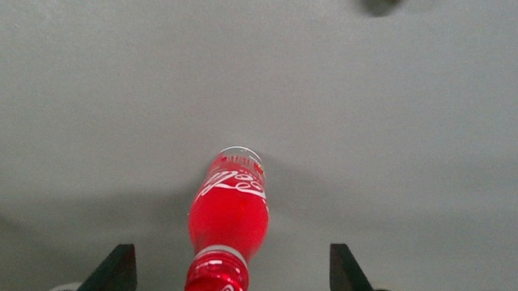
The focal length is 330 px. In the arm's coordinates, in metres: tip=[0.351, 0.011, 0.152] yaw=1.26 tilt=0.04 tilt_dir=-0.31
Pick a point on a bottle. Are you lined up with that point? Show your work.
Bottle: at (229, 211)
Going straight down, the gripper lands at: (229, 250)
Gap right in the picture ≈ -0.002 m
Gap up in the picture ≈ 0.006 m
Picture right, in the arm's axes = (cos(yaw), sin(yaw)) = (cos(1.26), sin(1.26)) = (0.306, 0.952)
Picture up, in the arm's axes = (-sin(yaw), cos(yaw)) = (-0.952, 0.306)
Move = gap right × picture right + gap up × picture up = -0.002 × (0.306, 0.952) + 0.006 × (-0.952, 0.306) = (-0.006, 0.000) m
Goal = tip + move = (0.351, 0.011) + (-0.006, 0.000) = (0.345, 0.011) m
Distance to move = √((-0.006)² + 0.000²) = 0.006 m
Lined up (within 0.02 m)? 0.006 < 0.02, so yes
